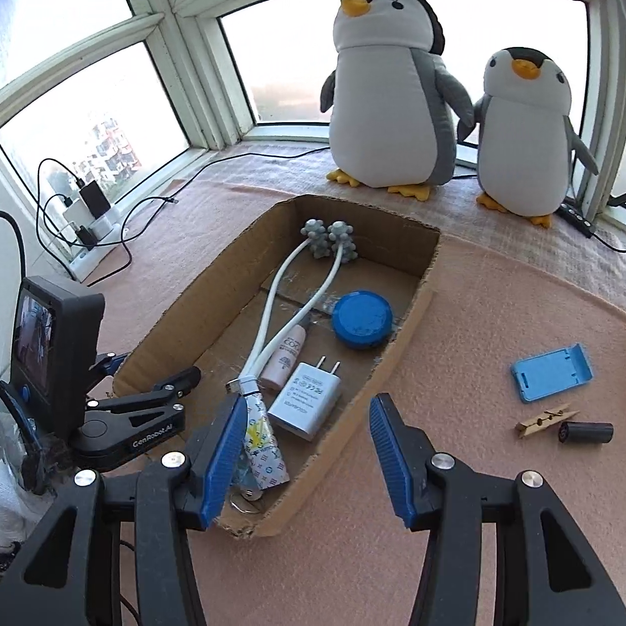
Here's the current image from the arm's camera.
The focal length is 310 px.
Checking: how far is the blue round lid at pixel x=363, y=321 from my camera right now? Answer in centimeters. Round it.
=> 24 centimeters
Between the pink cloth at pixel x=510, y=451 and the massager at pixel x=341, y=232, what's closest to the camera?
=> The pink cloth
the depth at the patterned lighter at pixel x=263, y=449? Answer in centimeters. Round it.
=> 20 centimeters
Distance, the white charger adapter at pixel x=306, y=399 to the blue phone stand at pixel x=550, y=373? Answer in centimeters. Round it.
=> 20 centimeters
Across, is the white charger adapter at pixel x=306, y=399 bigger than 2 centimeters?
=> Yes
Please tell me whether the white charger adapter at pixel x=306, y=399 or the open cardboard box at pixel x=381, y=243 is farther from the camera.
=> The open cardboard box
